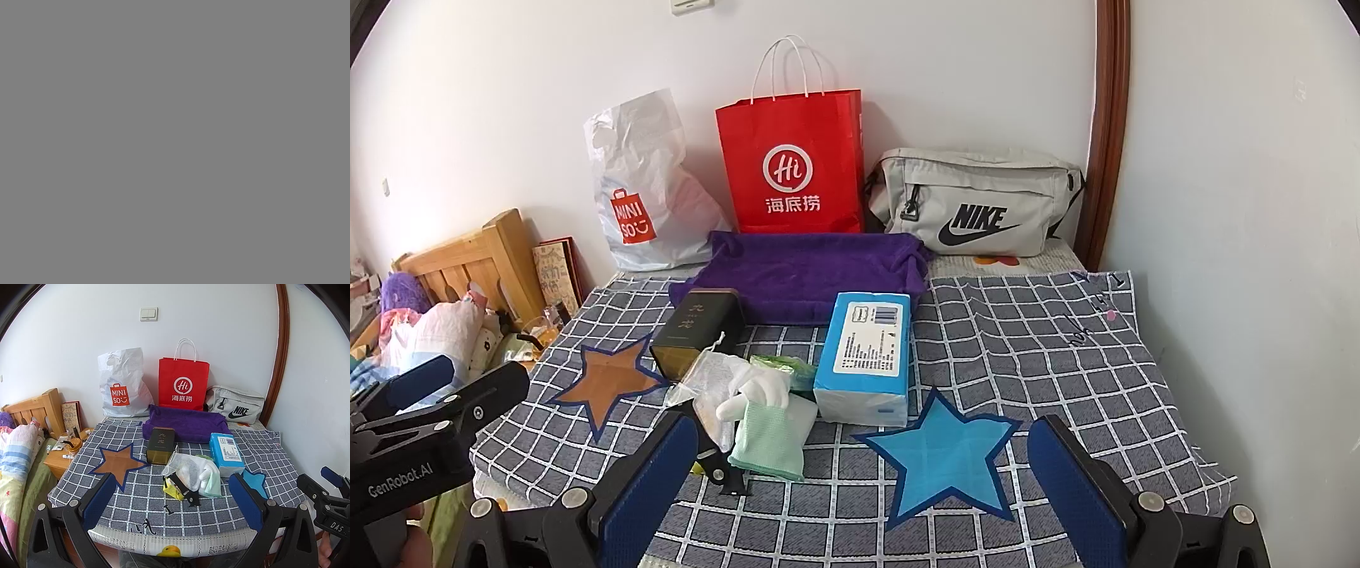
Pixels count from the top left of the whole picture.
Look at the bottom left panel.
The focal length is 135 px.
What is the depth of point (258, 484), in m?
0.357
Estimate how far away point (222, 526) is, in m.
0.261
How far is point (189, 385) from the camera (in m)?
0.589
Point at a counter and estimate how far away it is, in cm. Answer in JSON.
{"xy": [219, 522], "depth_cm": 27.1}
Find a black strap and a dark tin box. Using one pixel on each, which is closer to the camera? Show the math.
Black strap: at (181, 484), depth ≈ 32.3 cm
Dark tin box: at (160, 444), depth ≈ 40.2 cm
Compare the depths: 32.3 < 40.2
Closer: black strap
